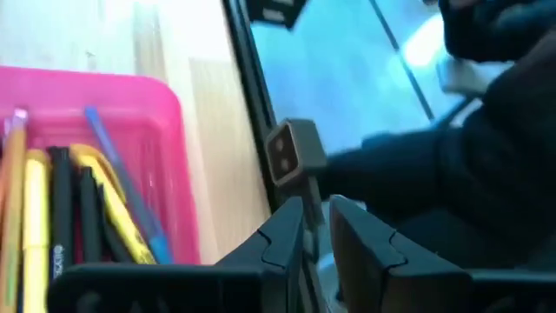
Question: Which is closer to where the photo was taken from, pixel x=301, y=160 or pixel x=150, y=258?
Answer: Pixel x=150, y=258 is closest.

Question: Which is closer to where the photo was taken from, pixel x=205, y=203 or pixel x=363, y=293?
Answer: Pixel x=363, y=293 is closest.

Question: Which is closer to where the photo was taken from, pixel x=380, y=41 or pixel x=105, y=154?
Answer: Pixel x=105, y=154 is closest.

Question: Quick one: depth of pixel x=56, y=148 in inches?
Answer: Around 7.2 in.

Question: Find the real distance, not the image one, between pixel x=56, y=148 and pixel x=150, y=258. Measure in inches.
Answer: Straight line: 3.8 in.

